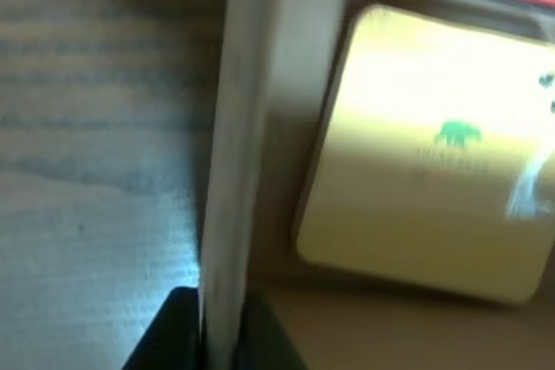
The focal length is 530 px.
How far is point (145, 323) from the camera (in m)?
0.184
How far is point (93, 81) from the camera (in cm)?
16.5
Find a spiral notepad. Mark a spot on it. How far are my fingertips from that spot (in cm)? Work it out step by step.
Where the fingertips would meet: at (207, 315), depth ≈ 9.5 cm
Spiral notepad: at (460, 129), depth ≈ 16.5 cm
Forward = object depth − fingertip depth = 16.5 − 9.5 = 7.0 cm
Right of the fingertips ≈ 7.8 cm
Down from the fingertips ≈ -3.4 cm
Distance = √(forward² + right² + down²) = √(7.0² + 7.8² + (-3.4)²) = 11.0 cm
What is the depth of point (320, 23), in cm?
16.0
